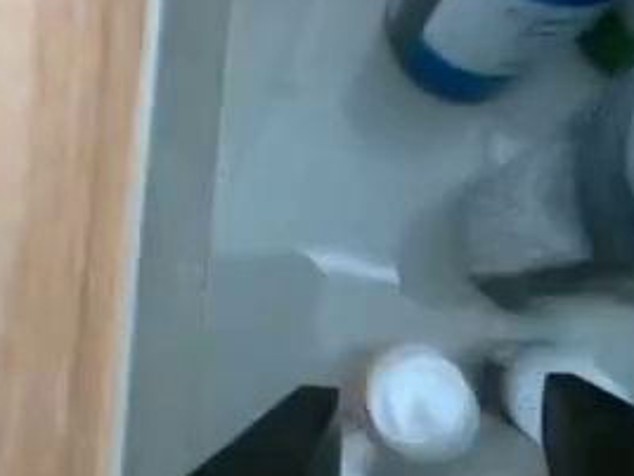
Q: what depth is the spot at pixel (x=296, y=131) at
(in centimetres) Round it. Tell me briefly.
A: Depth: 17 cm.
Q: what depth is the small white-capped bottle @ (x=422, y=406) at
(in centimetres) Round it. Tell me briefly.
A: Depth: 13 cm.
Q: what depth is the spot at pixel (x=308, y=382) at
(in centimetres) Round it. Tell me briefly.
A: Depth: 16 cm.
